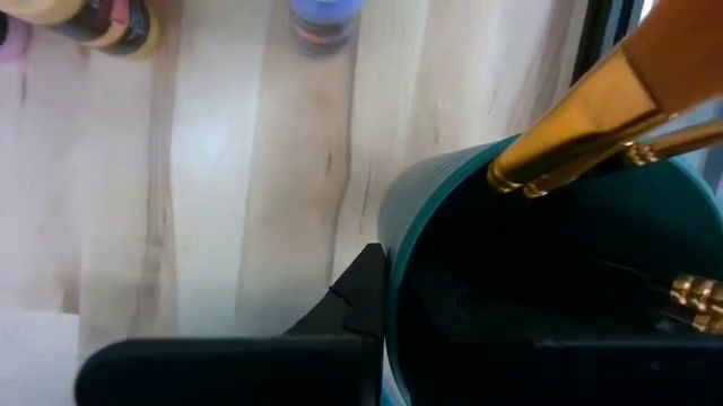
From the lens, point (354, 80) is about 21.0cm away.
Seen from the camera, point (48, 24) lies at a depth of 13.3cm.
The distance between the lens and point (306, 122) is 21.0cm.
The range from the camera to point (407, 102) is 21.5cm.
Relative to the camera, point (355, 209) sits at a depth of 22.1cm.
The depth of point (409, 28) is 20.9cm.
